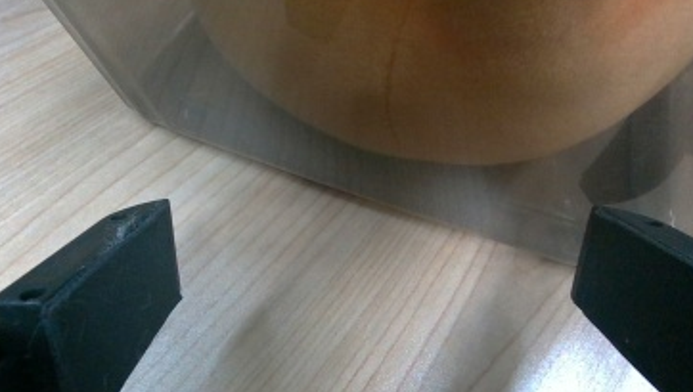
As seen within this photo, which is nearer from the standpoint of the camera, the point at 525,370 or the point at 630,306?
the point at 630,306

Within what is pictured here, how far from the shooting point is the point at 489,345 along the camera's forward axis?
0.377 ft

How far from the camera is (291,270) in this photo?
0.406 ft

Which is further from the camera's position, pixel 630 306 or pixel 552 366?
pixel 552 366

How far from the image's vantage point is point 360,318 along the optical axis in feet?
0.39

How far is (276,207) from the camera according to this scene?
134 mm

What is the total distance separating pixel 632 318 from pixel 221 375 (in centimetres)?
9.5

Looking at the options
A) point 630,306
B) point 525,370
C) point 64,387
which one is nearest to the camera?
point 64,387

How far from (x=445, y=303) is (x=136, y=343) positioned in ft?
0.27

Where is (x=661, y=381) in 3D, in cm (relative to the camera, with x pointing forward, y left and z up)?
(7.1, -5.4, -3.2)

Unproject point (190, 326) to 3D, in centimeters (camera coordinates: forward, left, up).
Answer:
(11.4, 4.4, -3.6)

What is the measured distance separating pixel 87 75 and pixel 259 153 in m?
0.09

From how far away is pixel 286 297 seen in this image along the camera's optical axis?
11.9 cm

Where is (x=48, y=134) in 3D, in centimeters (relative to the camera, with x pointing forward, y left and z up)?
(14.6, 10.7, 2.2)

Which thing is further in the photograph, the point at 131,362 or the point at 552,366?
the point at 552,366

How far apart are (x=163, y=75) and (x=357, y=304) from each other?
8.8cm

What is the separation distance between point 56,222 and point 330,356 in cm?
9.6

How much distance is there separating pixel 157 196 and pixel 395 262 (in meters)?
0.08

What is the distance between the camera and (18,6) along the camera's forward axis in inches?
7.18

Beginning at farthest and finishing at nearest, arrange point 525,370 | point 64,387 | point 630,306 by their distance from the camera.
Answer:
point 525,370
point 630,306
point 64,387

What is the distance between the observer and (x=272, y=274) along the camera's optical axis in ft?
0.40

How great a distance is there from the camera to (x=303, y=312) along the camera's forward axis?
0.385 feet

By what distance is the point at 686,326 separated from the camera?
0.07 metres
